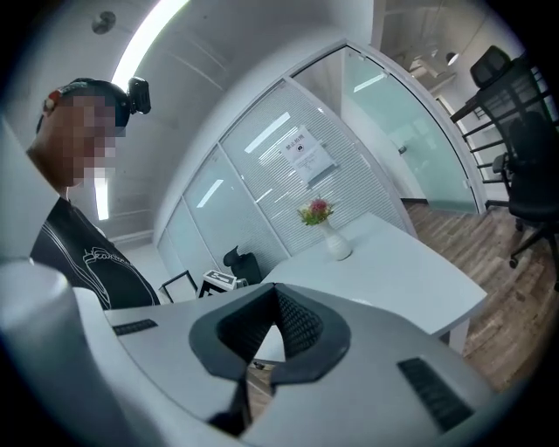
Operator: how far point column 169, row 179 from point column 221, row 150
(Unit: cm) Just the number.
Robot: 144
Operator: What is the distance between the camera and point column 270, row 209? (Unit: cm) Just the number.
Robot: 132
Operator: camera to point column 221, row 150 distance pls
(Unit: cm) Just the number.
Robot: 144
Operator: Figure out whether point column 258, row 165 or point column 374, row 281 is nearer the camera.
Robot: point column 374, row 281
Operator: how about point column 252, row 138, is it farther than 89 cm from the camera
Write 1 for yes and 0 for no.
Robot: 1
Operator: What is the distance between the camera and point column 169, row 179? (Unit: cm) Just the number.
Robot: 199
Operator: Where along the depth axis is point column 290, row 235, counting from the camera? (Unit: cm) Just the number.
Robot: 128
